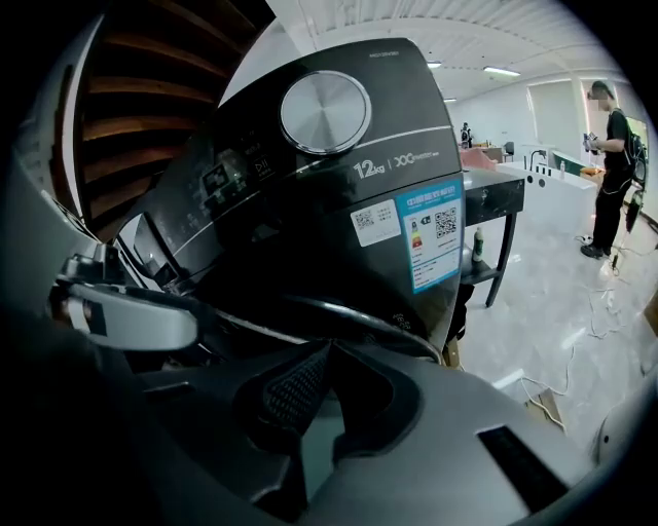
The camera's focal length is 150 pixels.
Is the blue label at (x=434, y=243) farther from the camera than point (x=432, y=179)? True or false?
True
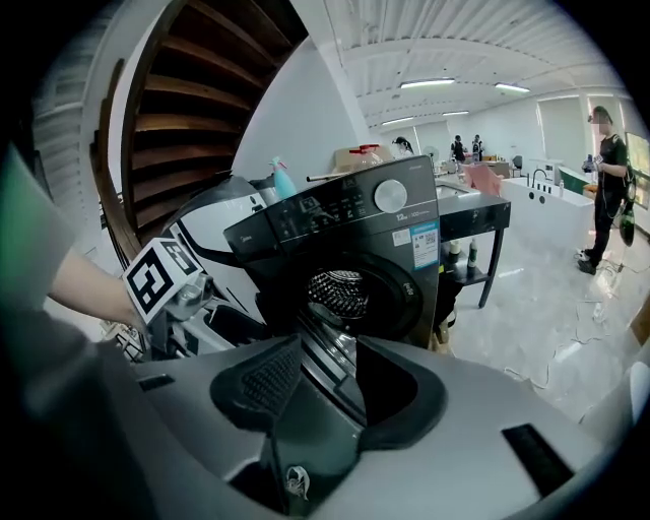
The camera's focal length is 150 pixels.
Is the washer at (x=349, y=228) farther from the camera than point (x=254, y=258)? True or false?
False
